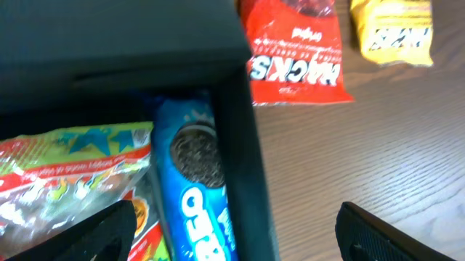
Were the wrist camera rolled upside down about its lens axis, would the blue Oreo pack show up to the left or right of the yellow packet at x=393, y=21?
Answer: right
Which direction, left or right as seen by the camera, moves the blue Oreo pack horizontally farther from the yellow packet at x=393, y=21?
Answer: left
Picture a shutter sliding up over the image from the bottom. Which gets covered first: the yellow packet at x=393, y=21 or the blue Oreo pack?
Answer: the blue Oreo pack
If depth is the z coordinate along the optical axis, pointing away from the lens, is the depth of the blue Oreo pack higher than that of the yellow packet at x=393, y=21?
Answer: no
